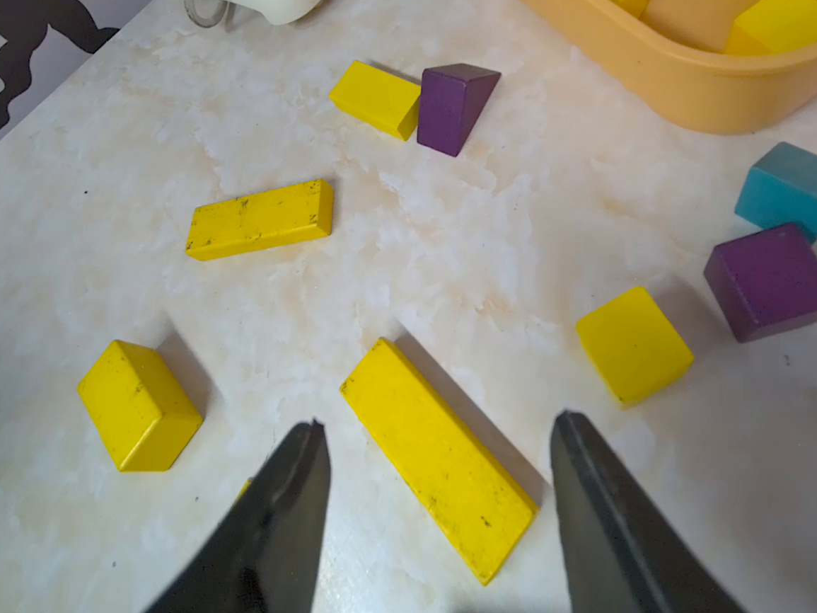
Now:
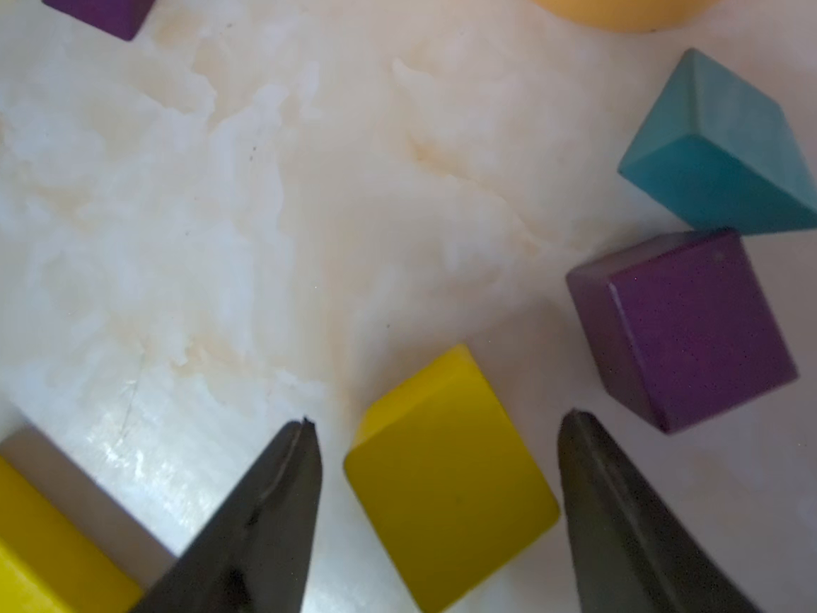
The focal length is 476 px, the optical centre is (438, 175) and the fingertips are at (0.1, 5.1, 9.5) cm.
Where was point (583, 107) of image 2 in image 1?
[708, 177]
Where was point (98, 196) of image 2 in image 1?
[441, 227]
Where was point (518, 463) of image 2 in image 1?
[670, 334]
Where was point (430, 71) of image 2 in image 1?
[611, 163]
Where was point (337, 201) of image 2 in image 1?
[561, 230]
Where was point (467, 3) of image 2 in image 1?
[632, 127]
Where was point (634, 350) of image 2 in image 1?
[735, 285]
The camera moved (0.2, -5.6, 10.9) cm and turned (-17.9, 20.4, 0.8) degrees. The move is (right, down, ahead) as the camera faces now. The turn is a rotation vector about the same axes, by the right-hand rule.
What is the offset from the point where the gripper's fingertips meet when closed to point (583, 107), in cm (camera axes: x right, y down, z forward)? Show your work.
Same point in image 1: (708, 177)
Lens distortion: small, but non-square pixels can throw off triangulation
Depth by eye ≈ 13.0 cm
Right of the camera ≈ 3.9 cm
Down from the camera ≈ -1.7 cm
From the fingertips = (right, down, depth) - fingertips = (3.9, -1.7, 13.0) - (0.1, 5.1, 9.5) = (3.8, -6.8, 3.5) cm
Between the fingers? no
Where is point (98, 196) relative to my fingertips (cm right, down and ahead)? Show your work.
Same point in image 1: (441, 227)
Lens distortion: small
With the camera's turn undone = (441, 227) rotated by (17.9, -20.4, -0.8) degrees = (261, 75)
Parallax in x = 261 - 98 = 163 px
Pixels from centre = 261 - 438 = -177 px
Depth = (focal length · move right - pixels from centre · move ahead) / parallax = (476 · 0.2 - (-177) · 10.9) / 163 = (95.2 - (-1929.3)) / 163 = 2024.5 / 163 = 12.4 cm
Right of the camera = (x - centre x) · depth / focal length = (98 - 438) · 12.4 / 476 = -8.9 cm
Down from the camera = (y - centre y) · depth / focal length = (196 - 175) · 12.4 / 476 = 0.5 cm
From the fingertips = (right, down, depth) - fingertips = (-8.9, 0.5, 12.4) - (0.1, 5.1, 9.5) = (-9.0, -4.6, 2.9) cm
Between the fingers? no
